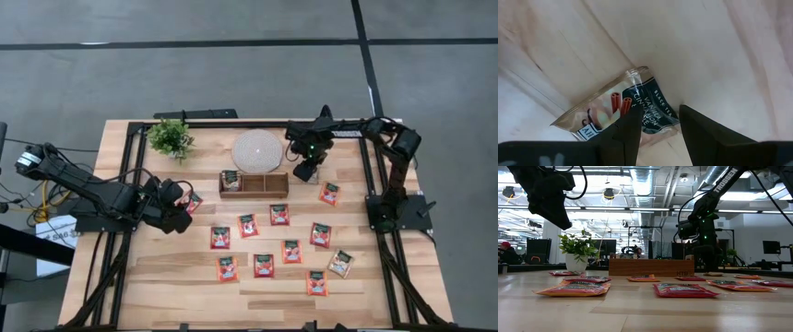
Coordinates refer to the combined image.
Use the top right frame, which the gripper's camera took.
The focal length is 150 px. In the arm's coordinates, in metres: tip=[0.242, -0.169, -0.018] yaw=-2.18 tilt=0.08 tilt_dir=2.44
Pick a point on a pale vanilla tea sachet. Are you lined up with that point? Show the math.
Pale vanilla tea sachet: pixel (620, 110)
Spot straight below the gripper: (660, 109)
Gap right in the image ≈ -0.027 m
Gap up in the image ≈ 0.004 m
Image right, in the arm's axes = (cos(yaw), sin(yaw)) = (cos(-2.18), sin(-2.18)) = (-0.572, -0.820)
Image up, in the arm's axes = (-sin(yaw), cos(yaw)) = (0.820, -0.572)
Move = gap right * image right + gap up * image up = -0.027 * (-0.572, -0.820) + 0.004 * (0.820, -0.572) = (0.019, 0.020) m
Goal = tip + move = (0.242, -0.169) + (0.019, 0.020) = (0.261, -0.149) m
Length of the move = sqrt(0.019^2 + 0.020^2) = 0.028 m
Lined up (within 0.02 m)? 0.028 >= 0.02, so no
